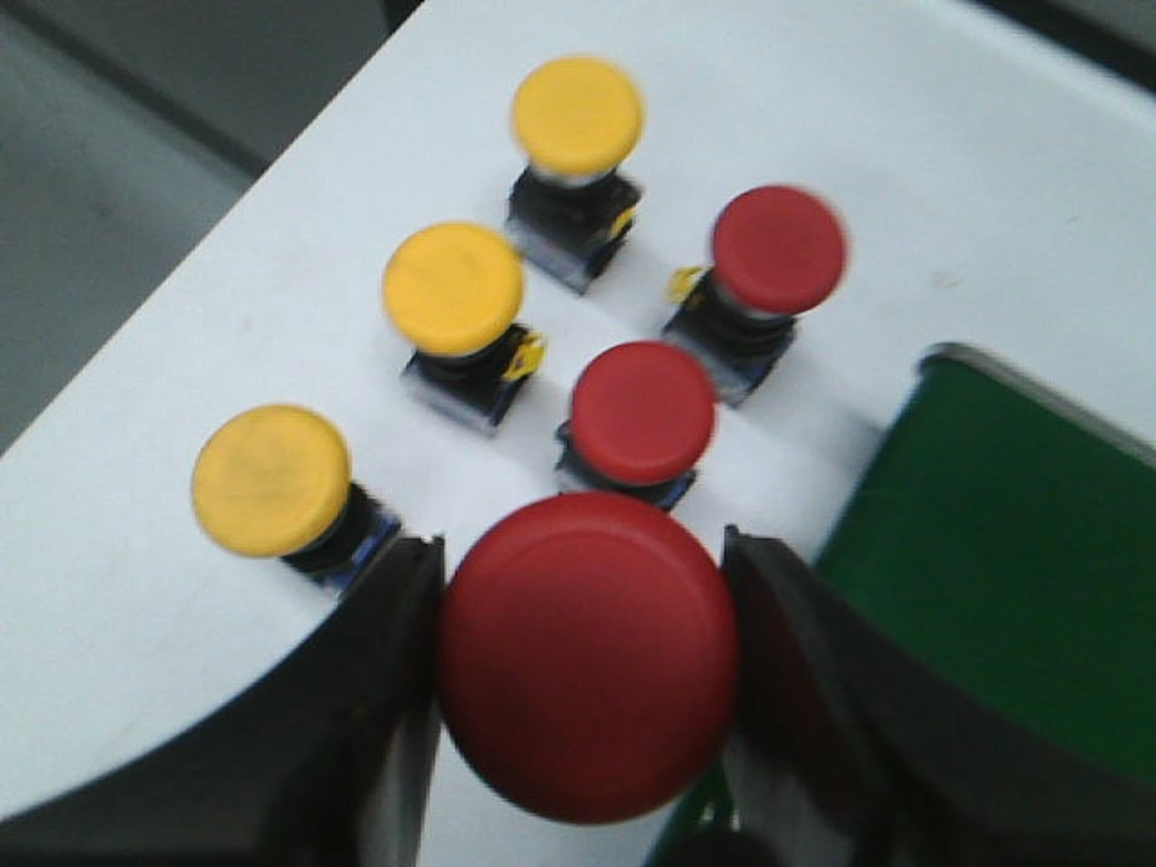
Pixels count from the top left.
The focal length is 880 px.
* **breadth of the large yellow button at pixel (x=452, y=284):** 37 mm
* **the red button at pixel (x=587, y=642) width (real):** 36 mm
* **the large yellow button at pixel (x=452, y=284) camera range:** 235 mm
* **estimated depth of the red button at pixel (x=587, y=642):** 103 mm
